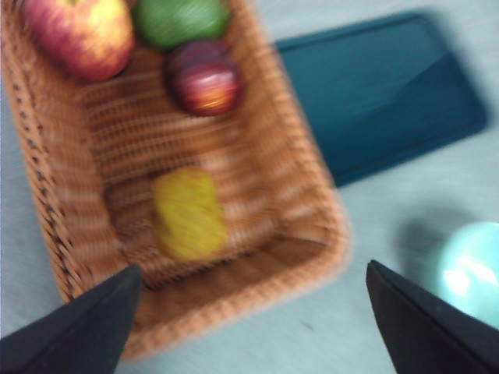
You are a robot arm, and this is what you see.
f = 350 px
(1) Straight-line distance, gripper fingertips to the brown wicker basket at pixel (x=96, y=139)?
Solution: 230 mm away.
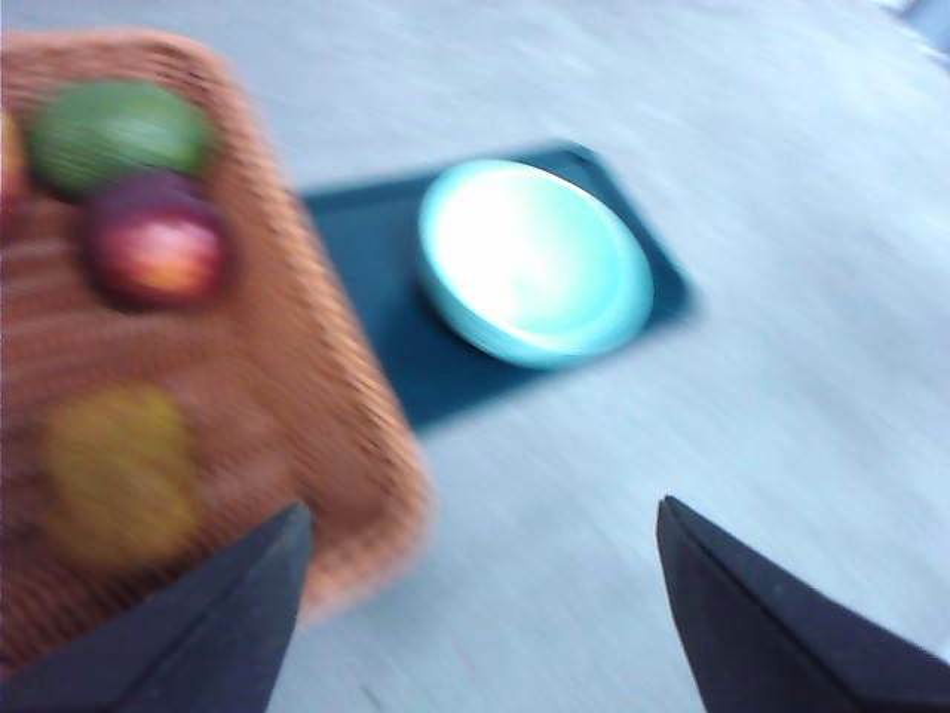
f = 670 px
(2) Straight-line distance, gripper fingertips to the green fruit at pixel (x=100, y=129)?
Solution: 278 mm away.
